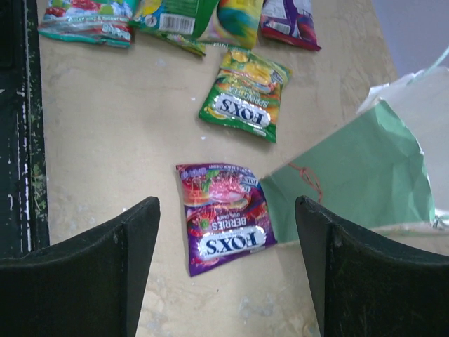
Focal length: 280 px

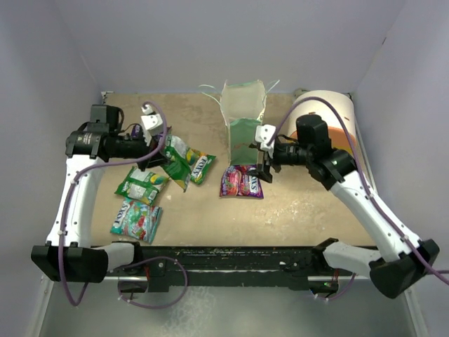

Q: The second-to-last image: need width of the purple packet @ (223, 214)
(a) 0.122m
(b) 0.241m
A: (a) 0.122m
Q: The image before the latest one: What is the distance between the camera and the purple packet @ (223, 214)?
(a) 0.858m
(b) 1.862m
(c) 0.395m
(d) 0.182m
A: (c) 0.395m
